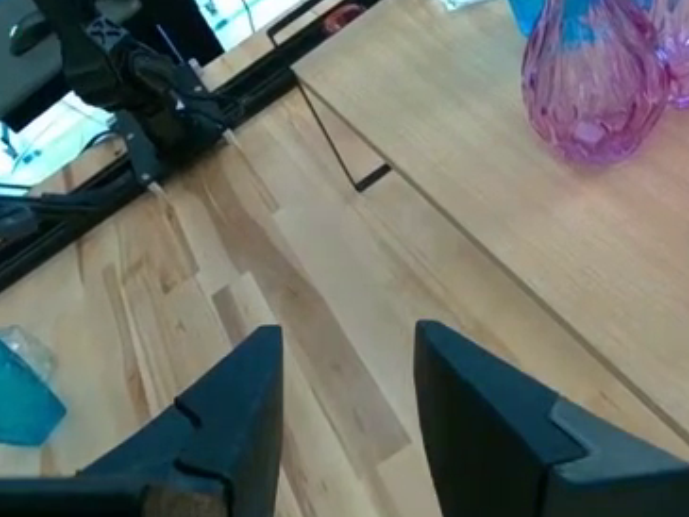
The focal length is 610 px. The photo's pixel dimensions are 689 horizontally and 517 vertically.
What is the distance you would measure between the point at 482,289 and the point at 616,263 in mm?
195

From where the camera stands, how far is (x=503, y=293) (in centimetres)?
45.2

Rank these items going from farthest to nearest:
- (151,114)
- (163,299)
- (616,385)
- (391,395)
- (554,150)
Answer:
(151,114) → (163,299) → (391,395) → (616,385) → (554,150)

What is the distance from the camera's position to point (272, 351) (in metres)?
0.091

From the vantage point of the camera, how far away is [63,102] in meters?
0.976

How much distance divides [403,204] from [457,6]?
0.176 metres

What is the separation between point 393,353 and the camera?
0.455 m

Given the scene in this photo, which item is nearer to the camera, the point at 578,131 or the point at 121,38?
the point at 578,131

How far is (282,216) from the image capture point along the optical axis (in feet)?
1.951

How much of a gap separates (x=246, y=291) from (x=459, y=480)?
479mm

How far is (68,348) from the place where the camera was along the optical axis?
602 millimetres

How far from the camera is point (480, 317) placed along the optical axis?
1.465 feet

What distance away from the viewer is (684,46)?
275 millimetres

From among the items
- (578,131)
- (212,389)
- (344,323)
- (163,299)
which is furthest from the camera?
(163,299)

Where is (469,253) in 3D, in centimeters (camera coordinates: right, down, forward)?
(9.5, -0.4, 48.3)

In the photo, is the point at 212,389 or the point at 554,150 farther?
the point at 554,150

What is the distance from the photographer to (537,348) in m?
0.417

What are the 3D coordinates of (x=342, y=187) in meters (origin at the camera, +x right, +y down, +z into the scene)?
(-0.003, -0.068, 0.585)

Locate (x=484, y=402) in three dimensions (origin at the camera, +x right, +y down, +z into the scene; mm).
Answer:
(17, 17, 76)

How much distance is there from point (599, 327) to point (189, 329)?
1.270ft

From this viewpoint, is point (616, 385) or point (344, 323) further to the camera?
point (344, 323)

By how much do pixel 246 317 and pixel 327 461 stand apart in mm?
158

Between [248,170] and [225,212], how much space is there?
0.189 feet
